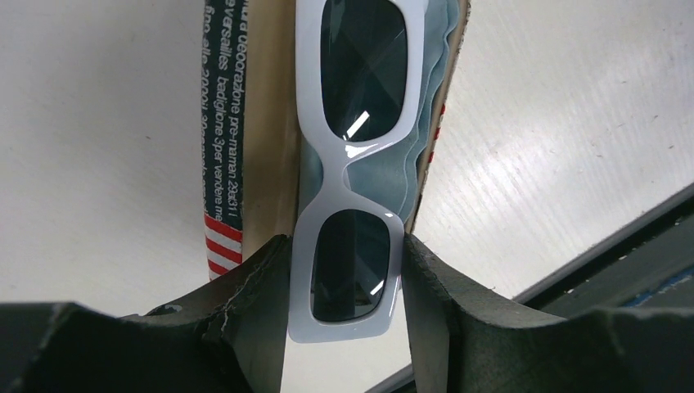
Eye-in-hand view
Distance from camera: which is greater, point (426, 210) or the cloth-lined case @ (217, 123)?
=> That would be point (426, 210).
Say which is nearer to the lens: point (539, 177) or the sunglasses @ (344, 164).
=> The nearer one is the sunglasses @ (344, 164).
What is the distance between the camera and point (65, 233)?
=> Point (65, 233) sits about 17.3 cm away.
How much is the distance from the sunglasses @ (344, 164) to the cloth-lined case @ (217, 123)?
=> Straight line: 4.4 cm.
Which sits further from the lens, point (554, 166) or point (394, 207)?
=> Farther: point (554, 166)
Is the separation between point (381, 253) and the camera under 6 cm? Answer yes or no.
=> no
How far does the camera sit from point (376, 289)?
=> It's about 14.6 cm away.
